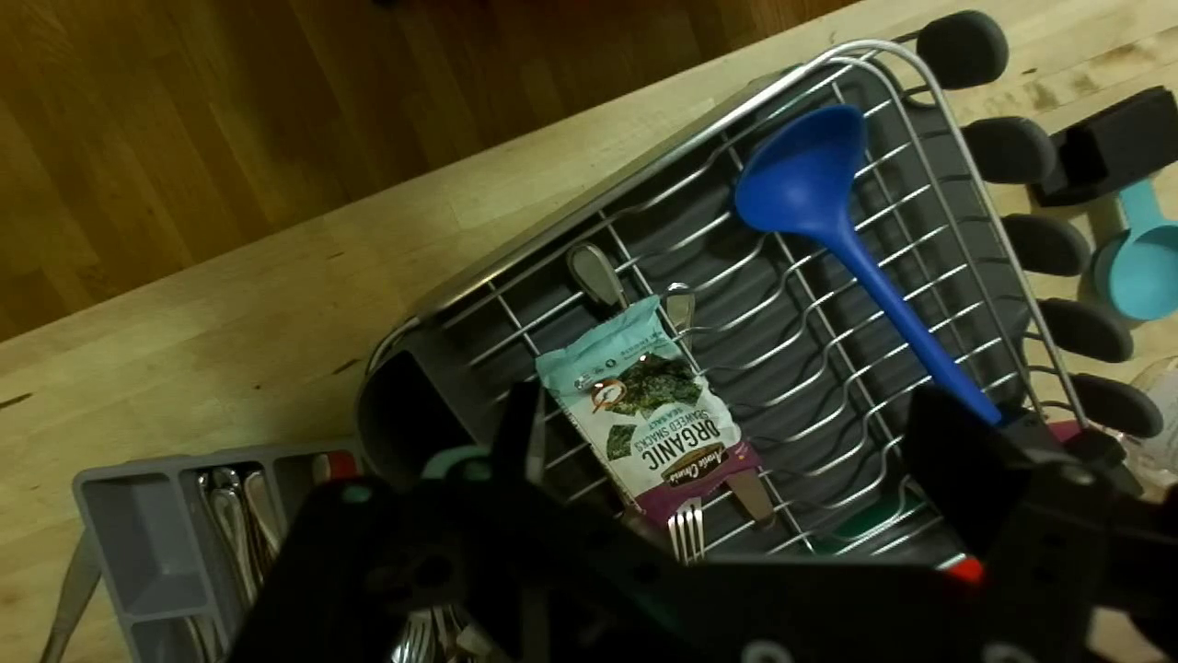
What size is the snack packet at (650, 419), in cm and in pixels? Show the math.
Actual size ≈ 12.9 cm
Opposite edges: (593, 329), (699, 496)
Apparent size = √((699 - 593)² + (496 - 329)²) = 198 px
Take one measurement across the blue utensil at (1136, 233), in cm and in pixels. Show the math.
Actual size ≈ 10.1 cm
Opposite edges: (1136, 183), (1136, 319)
Apparent size = 319 - 183 = 136 px
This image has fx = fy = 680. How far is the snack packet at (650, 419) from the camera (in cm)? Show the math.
Depth = focal length · actual size / apparent size = 680 · 12.9 / 198 = 44.3 cm
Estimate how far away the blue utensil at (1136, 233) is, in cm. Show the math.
Depth = focal length · actual size / apparent size = 680 · 10.1 / 136 = 50.5 cm
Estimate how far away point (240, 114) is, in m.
1.398
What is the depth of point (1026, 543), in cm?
9.1
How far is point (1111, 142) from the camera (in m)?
0.454
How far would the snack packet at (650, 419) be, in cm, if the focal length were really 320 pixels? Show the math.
Depth = focal length · actual size / apparent size = 320 · 12.9 / 198 = 20.8 cm
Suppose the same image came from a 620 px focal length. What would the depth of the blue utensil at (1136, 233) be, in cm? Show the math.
Depth = focal length · actual size / apparent size = 620 · 10.1 / 136 = 46.0 cm
